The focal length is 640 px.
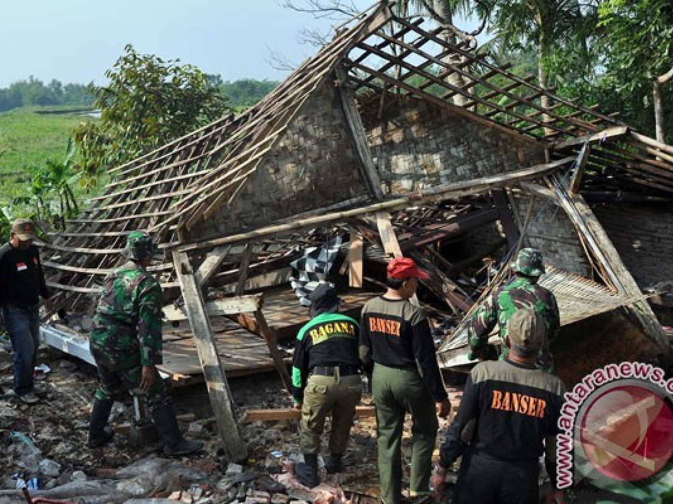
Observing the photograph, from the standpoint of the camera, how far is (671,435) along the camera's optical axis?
4.21 meters

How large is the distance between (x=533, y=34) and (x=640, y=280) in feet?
41.5

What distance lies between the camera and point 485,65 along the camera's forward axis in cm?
682

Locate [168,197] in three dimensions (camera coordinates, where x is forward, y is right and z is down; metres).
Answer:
(7.00, -1.84, -0.60)

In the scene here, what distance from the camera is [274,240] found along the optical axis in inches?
293

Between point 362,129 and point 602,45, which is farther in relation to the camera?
point 602,45

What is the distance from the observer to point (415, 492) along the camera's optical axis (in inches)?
183

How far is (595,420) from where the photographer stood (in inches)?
181

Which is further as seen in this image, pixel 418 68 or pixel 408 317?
pixel 418 68

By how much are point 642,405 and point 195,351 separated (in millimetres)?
4396

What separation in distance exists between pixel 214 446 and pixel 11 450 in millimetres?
1673

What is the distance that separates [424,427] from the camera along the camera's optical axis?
4.54 m

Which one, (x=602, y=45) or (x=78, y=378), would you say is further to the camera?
(x=602, y=45)

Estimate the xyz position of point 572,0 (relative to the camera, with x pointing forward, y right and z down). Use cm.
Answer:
(1975, 719, -768)

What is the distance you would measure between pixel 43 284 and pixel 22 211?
28.4 feet

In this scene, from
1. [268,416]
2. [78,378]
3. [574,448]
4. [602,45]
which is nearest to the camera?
[574,448]

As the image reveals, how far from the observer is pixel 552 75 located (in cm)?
1765

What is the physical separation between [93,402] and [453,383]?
3.71 m

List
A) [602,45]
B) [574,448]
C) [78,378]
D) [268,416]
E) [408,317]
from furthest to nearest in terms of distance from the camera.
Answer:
[602,45]
[78,378]
[268,416]
[408,317]
[574,448]

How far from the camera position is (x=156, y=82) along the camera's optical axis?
13290 mm

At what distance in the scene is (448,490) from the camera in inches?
192

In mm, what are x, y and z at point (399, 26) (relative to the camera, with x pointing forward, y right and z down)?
(7194, 703, -2517)

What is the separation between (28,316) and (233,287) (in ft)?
10.5
